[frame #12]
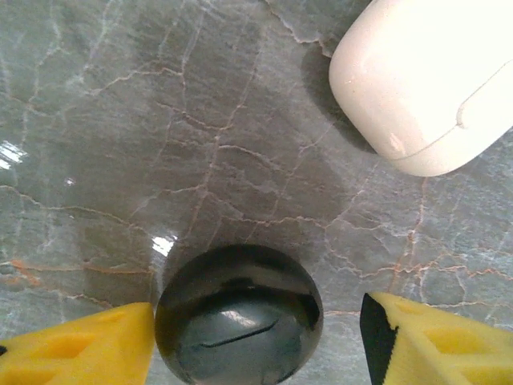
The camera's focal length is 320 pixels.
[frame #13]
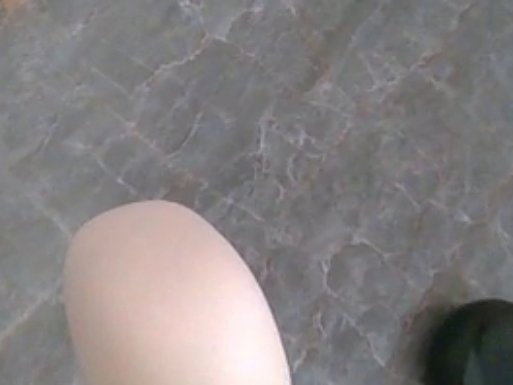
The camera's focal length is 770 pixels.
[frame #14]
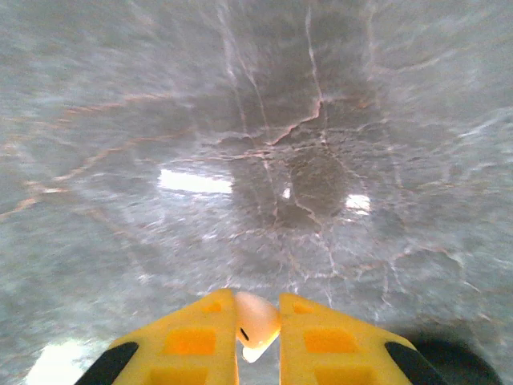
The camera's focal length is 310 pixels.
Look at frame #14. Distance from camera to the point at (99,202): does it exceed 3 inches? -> Yep
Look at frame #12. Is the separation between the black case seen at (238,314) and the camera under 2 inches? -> Nope
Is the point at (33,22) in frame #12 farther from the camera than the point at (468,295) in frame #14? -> Nope
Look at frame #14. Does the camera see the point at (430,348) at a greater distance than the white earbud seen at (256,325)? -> Yep
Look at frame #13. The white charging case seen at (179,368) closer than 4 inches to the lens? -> Yep
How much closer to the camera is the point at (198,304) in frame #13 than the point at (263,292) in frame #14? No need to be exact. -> 2 inches
